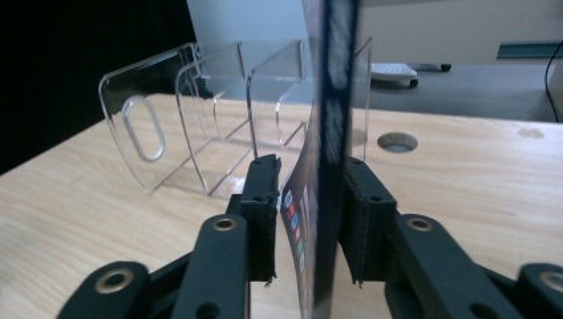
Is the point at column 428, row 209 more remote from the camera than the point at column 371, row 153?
no
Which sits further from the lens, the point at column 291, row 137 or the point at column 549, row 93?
point at column 549, row 93
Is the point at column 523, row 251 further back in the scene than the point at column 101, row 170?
no
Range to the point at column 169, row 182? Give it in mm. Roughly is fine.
368
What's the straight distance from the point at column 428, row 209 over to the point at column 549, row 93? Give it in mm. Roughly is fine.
1494
